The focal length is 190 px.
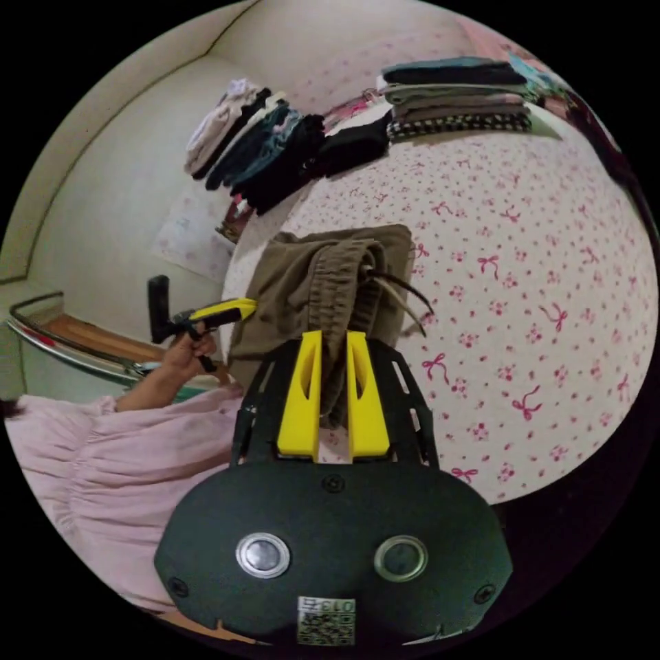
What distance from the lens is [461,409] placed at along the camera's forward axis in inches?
6.45

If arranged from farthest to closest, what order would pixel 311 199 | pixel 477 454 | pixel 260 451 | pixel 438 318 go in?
pixel 311 199 → pixel 438 318 → pixel 477 454 → pixel 260 451

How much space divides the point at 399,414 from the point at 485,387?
15.7 cm

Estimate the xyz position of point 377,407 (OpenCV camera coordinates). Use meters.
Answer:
(0.019, 0.029, 0.073)

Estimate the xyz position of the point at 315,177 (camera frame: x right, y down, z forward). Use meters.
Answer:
(-0.053, -0.528, 0.520)

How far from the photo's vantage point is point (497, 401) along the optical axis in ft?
0.467

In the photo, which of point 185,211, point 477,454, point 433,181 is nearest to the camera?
point 477,454

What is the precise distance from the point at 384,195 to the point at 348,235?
0.434ft

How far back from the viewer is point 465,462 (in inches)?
5.59

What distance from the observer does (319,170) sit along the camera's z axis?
486 millimetres

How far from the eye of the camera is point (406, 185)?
28.5 cm

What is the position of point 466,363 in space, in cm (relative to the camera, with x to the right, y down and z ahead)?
(14.3, 3.0, 17.4)

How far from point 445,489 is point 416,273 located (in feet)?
0.811

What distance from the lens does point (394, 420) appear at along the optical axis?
0.068m

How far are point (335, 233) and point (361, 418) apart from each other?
32.9cm

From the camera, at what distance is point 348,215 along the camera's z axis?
36.0cm

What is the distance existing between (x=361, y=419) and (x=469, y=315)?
19.1 centimetres

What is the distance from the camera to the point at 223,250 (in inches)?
72.52

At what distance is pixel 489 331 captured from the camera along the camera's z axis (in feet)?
0.540

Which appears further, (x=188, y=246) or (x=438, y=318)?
(x=188, y=246)

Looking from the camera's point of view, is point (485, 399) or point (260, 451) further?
point (485, 399)

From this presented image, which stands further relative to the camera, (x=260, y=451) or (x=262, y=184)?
(x=262, y=184)

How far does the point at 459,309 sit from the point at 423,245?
0.109 m
